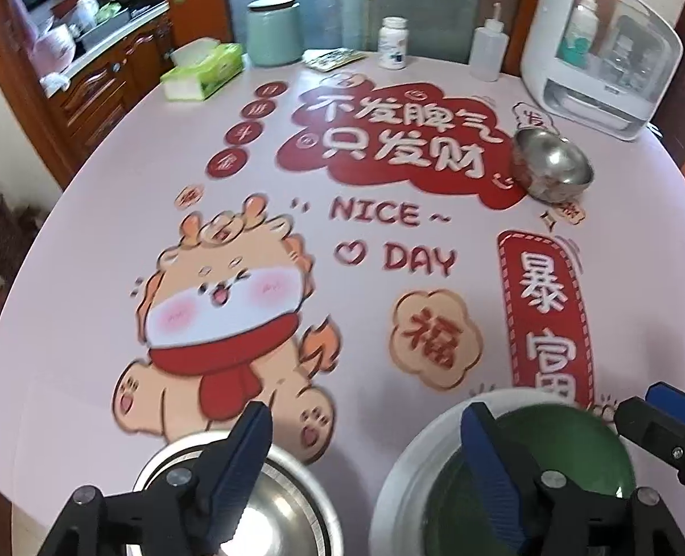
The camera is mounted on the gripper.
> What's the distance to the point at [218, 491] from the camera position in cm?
7.0 cm
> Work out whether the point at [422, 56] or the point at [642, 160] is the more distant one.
the point at [422, 56]
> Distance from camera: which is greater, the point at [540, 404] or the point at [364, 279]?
the point at [364, 279]
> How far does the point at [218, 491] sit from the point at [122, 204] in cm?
44.3 cm
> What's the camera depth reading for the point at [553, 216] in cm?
36.3 cm
